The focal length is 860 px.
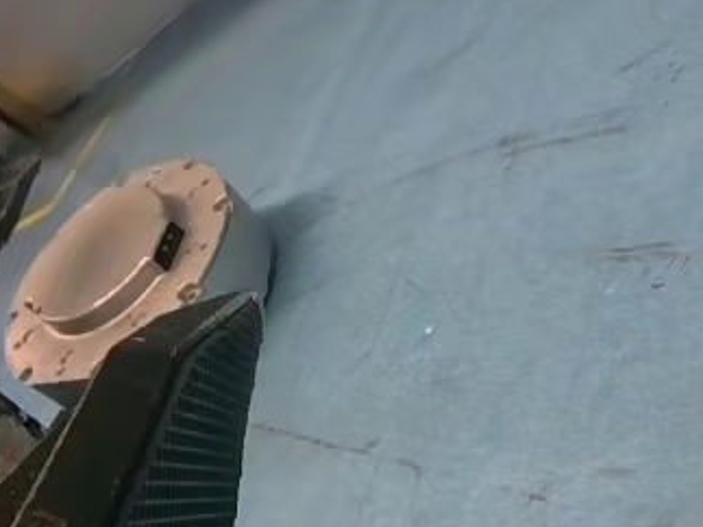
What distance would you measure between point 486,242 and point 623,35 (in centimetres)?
7.5

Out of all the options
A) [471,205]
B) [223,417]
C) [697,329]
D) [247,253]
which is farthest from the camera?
[247,253]

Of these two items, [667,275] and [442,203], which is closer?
[667,275]

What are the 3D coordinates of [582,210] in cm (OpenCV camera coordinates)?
(6.0, -1.4, 21.9)

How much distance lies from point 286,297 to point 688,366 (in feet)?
0.604

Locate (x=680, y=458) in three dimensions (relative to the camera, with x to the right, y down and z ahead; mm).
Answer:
(62, 37, 159)

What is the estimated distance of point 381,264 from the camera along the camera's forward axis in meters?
0.283

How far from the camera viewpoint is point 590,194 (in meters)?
0.220

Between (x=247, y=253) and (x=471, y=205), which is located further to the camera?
(x=247, y=253)

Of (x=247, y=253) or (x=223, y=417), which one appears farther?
(x=247, y=253)

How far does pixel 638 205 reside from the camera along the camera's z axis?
8.05 inches

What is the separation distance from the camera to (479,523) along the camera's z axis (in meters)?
0.191

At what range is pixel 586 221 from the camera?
0.216m

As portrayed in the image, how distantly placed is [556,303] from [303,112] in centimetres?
23.9

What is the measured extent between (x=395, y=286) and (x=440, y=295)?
0.026 m

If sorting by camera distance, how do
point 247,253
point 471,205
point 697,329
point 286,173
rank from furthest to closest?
point 286,173, point 247,253, point 471,205, point 697,329

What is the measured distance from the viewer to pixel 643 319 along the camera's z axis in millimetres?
184

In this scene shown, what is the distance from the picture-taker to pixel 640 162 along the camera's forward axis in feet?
0.696

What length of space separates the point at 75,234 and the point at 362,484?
7.12 inches

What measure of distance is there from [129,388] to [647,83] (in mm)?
190

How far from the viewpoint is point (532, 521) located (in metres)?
0.180

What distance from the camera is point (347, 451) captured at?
240 millimetres

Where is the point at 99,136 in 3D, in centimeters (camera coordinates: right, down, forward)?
(-22.0, -11.2, 76.8)
